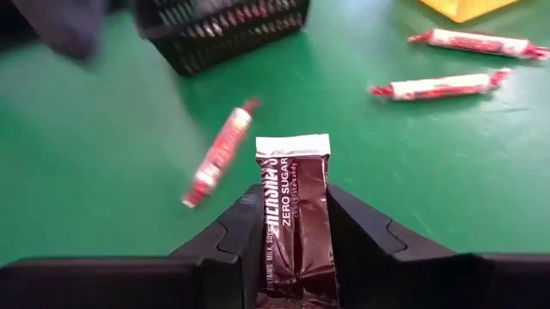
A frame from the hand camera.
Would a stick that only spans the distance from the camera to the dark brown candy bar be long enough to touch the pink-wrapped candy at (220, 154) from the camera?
No.
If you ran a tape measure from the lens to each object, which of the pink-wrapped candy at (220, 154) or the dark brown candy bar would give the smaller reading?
The dark brown candy bar.
